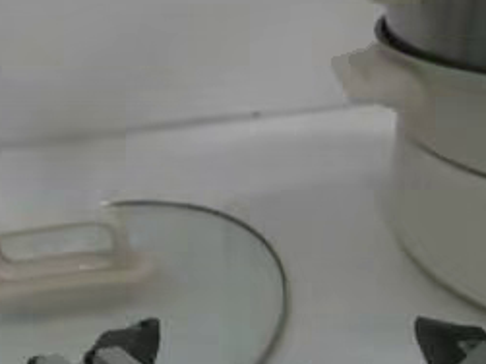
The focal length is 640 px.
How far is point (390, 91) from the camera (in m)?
0.356
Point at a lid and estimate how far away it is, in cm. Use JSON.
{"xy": [20, 293], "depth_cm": 40.8}
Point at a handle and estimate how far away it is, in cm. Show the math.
Location: (376, 82)
Endpoints: (364, 101), (396, 62)
Apparent size = sqrt((396 - 364)^2 + (101 - 62)^2) = 50 px
Actual size ≈ 2.8 cm
Distance from the camera = focal length * actual size / apparent size = 640 * 2.8 / 50 = 35.8 cm
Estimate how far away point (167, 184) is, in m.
0.584
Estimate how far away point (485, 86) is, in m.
0.303
